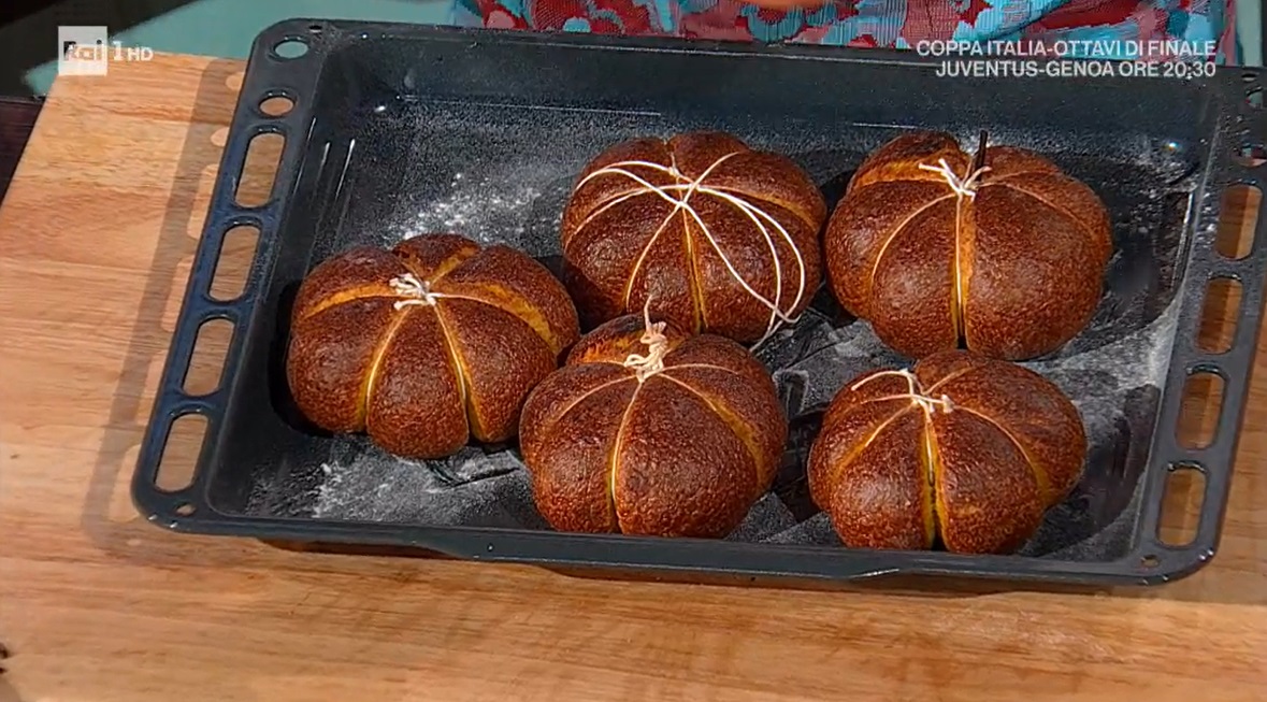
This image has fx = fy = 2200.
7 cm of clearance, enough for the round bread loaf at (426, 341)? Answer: no
